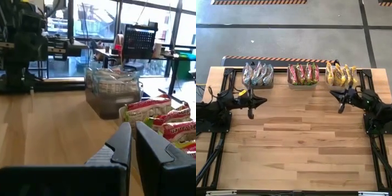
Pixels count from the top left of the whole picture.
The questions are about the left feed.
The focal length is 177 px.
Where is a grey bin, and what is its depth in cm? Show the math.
Position in the image: (114, 106)
Opposite edges: (112, 70), (115, 118)
Size in pixels = √((115 − 112)² + (118 − 70)²) = 48 px
True size ≈ 14.4 cm
Depth = focal length × true size ÷ size in pixels = 177 × 14.4 ÷ 48 = 53.1 cm
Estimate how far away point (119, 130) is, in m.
0.088
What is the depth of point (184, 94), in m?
3.610
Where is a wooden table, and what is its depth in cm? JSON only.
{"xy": [11, 130], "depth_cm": 41.2}
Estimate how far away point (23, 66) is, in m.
0.623
